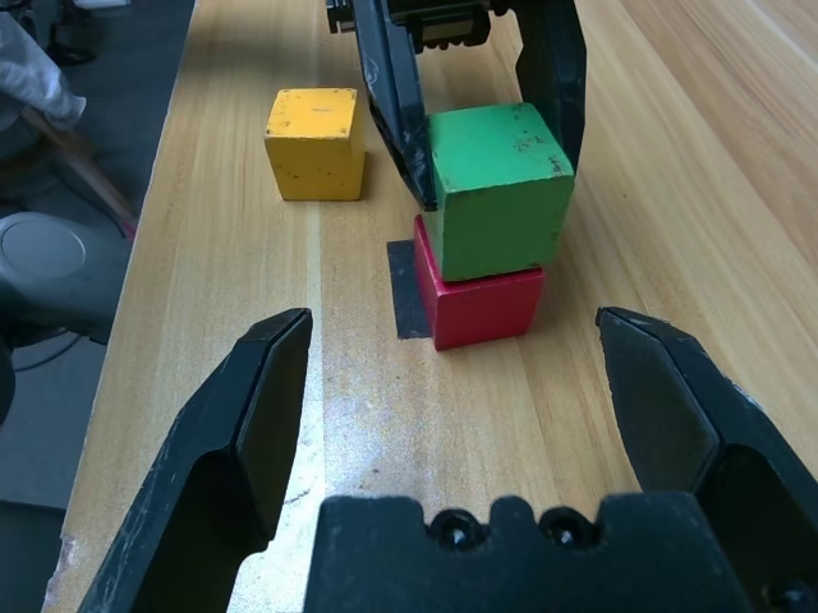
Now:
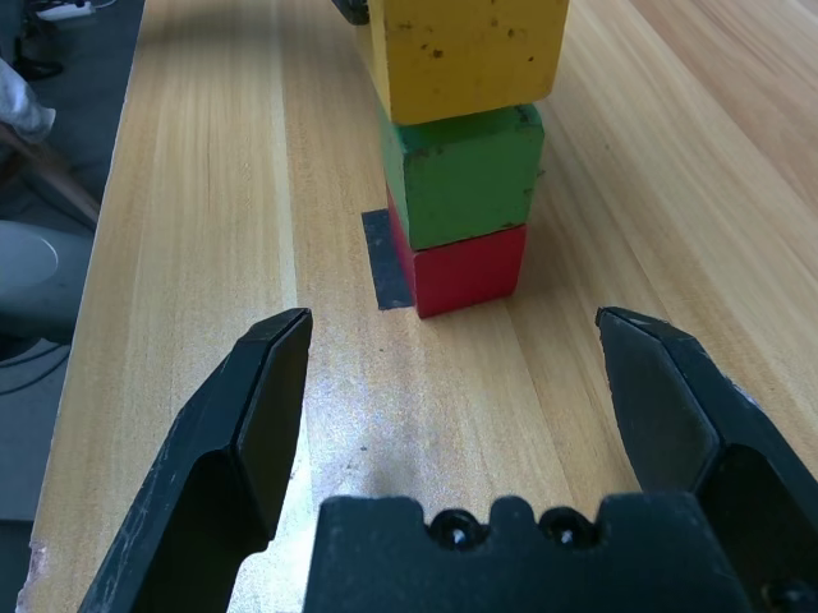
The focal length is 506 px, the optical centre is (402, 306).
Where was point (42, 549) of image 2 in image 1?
[72, 542]
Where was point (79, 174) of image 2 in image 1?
[103, 162]
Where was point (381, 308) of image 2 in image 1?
[400, 337]
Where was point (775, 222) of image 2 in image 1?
[779, 283]
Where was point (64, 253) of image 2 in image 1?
[91, 248]
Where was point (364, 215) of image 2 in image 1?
[389, 244]
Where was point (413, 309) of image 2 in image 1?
[430, 340]
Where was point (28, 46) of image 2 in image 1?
[62, 32]
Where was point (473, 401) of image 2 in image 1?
[481, 434]
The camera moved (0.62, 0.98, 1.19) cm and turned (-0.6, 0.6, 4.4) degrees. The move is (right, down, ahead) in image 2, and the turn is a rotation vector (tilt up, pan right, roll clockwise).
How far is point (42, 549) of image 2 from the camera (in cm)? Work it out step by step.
Same point in image 1: (72, 542)
Lens distortion: small
With the camera's turn undone = (72, 542) rotated by (0.6, -0.6, -4.4) degrees = (85, 562)
Disparity in x = 85 - 42 = 43 px
Pixels from centre = 85 - 402 = -317 px
Depth = (focal length · move right - pixels from centre · move ahead) / disparity = (506 · 0.62 - (-317) · 1.19) / 43 = (313.72 - (-377.23)) / 43 = 690.95 / 43 = 16.1 cm
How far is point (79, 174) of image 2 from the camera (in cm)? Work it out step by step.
Same point in image 1: (103, 162)
Lens distortion: small
With the camera's turn undone = (103, 162) rotated by (0.6, -0.6, -4.4) degrees = (84, 179)
Disparity in x = 84 - 79 = 5 px, too small to triangulate
Estimated depth ≈ 127.4 cm
